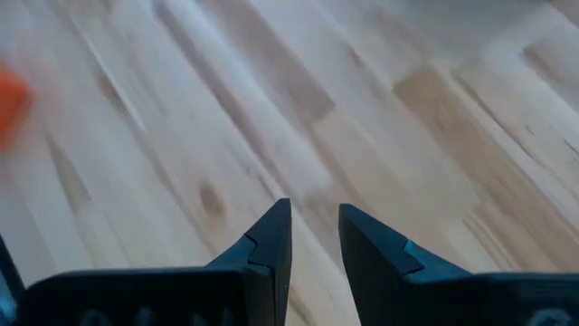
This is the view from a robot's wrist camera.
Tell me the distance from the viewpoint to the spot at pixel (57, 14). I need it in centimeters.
36.3 centimeters
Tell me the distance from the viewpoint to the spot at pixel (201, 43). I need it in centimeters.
30.9 centimeters
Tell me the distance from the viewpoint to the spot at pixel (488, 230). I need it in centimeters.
23.0 centimeters
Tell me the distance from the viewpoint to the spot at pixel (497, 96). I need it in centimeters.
23.7 centimeters
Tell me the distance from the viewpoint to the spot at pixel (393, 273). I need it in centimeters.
6.4 centimeters
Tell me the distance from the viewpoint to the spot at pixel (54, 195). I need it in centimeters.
34.0 centimeters
